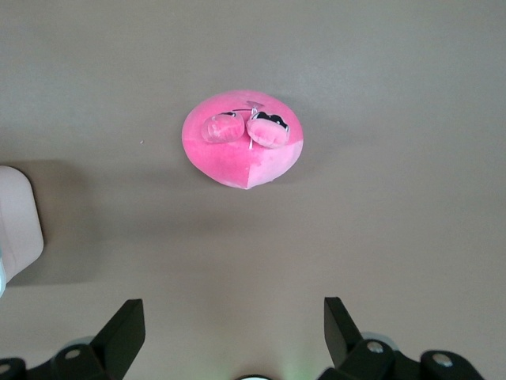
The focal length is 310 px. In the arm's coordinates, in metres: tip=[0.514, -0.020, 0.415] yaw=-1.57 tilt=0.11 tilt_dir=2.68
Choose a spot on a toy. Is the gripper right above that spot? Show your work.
Toy: pixel (243, 138)
Going straight down, the gripper lands at: (255, 186)
Offset right in the picture ≈ -0.014 m
Offset up in the picture ≈ 0.077 m
Picture right, in the arm's axes = (cos(yaw), sin(yaw)) = (cos(-1.57), sin(-1.57)) = (0.001, -1.000)
Picture up, in the arm's axes = (-sin(yaw), cos(yaw)) = (1.000, 0.001)
Move = offset right * picture right + offset up * picture up = -0.014 * (0.001, -1.000) + 0.077 * (1.000, 0.001) = (0.077, 0.014) m
Target = tip + move = (0.514, -0.020) + (0.077, 0.014) = (0.591, -0.006) m
Length of the move = sqrt(0.077^2 + 0.014^2) = 0.078 m
Lined up (within 0.02 m)? 0.078 >= 0.02, so no
